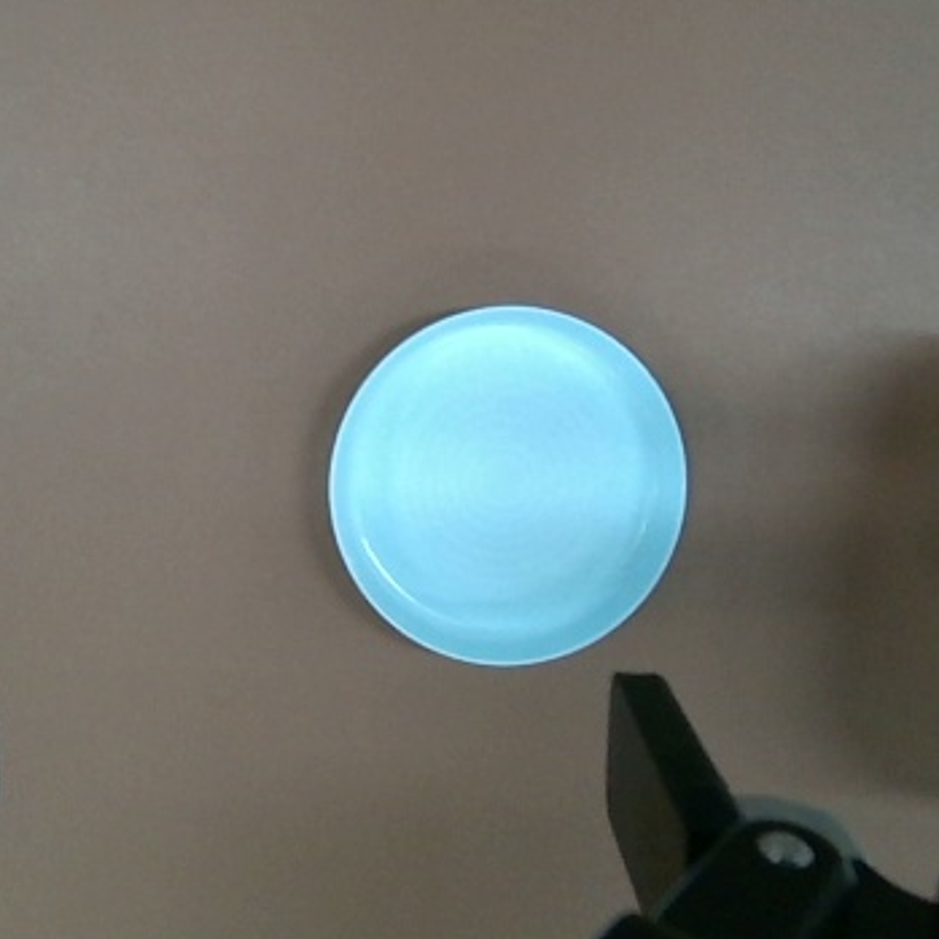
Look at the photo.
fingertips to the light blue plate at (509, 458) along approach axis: 0.384 metres.
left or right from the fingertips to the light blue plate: Right.
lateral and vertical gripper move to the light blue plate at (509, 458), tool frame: 0.085 metres to the right, 0.036 metres down.
